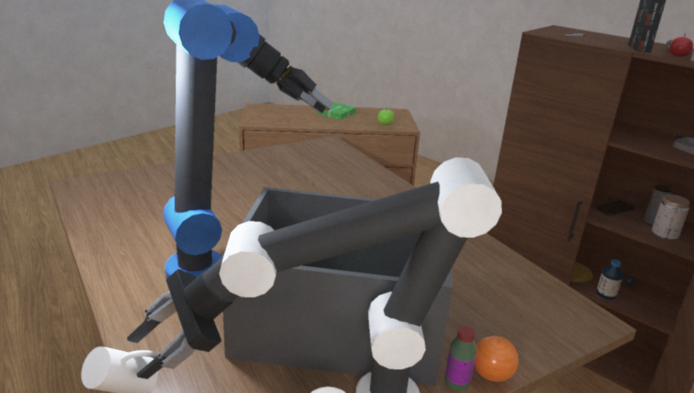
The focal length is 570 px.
**Question:** Would point (554, 83) be farther from the viewpoint than the mug @ (117, 371)?
**Answer:** Yep.

**Question:** how far apart point (554, 83) and the mug @ (117, 371)
In m, please. Just the number.
**Answer:** 1.58

**Question:** Depth check: which is nearer the camera, point (289, 206) or point (534, 34)?
**Answer:** point (289, 206)

**Question:** how far away is the bottle @ (461, 359) from the camera in this shot
In m, please. Just the number.
**Answer:** 1.01

